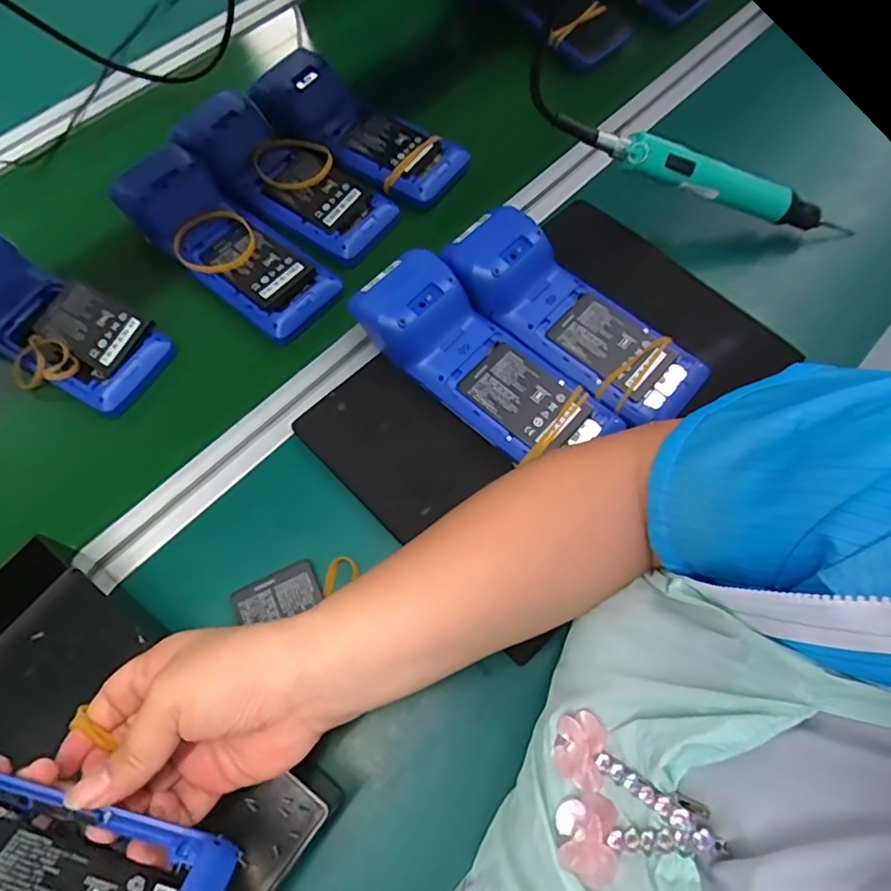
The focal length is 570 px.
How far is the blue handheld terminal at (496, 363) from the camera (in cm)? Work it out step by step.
Opposite edges: (379, 272), (573, 444)
Physical span ≈ 19.9 cm
Span in the image = √((573 − 379)² + (444 − 272)²) = 259 px
Depth = focal length × physical span / span in the image = 570 × 19.9 / 259 = 43.8 cm
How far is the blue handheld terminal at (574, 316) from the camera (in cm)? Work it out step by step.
Opposite edges: (464, 231), (681, 413)
Physical span ≈ 22.3 cm
Span in the image = √((681 − 464)² + (413 − 231)²) = 283 px
Depth = focal length × physical span / span in the image = 570 × 22.3 / 283 = 44.9 cm
